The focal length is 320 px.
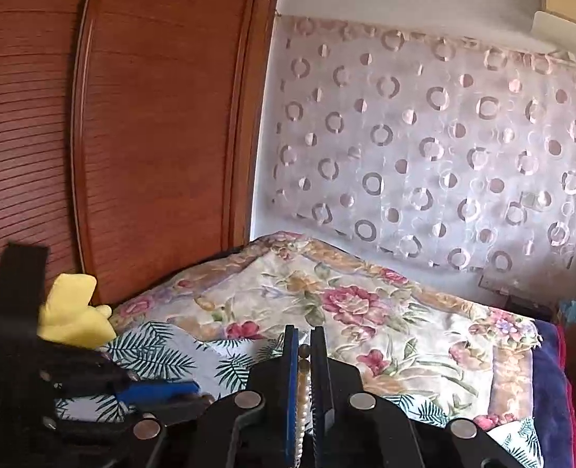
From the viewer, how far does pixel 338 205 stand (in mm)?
2197

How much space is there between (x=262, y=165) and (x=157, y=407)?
2332mm

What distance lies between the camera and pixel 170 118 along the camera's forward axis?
102.2cm

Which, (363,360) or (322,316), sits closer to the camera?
(363,360)

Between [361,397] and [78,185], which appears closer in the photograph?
[361,397]

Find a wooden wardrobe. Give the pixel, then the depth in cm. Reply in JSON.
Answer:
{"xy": [43, 138], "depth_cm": 67.1}

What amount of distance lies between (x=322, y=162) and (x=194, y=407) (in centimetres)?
210.1

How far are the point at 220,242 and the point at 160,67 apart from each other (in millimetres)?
825

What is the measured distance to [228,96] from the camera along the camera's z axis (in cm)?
123.2

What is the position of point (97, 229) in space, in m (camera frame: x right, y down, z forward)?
(-0.595, -0.024, 0.885)

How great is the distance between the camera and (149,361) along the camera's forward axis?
1.456 feet

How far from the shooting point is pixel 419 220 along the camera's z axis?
193.5cm

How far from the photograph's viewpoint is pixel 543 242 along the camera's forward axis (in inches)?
59.28

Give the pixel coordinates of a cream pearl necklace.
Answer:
(301,428)

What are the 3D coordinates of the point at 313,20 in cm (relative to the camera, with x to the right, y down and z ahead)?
(15.5, -150.5, 191.3)

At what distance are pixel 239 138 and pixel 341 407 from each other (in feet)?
4.530

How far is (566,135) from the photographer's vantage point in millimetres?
1288

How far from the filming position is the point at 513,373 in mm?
804

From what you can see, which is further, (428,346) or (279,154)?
(279,154)
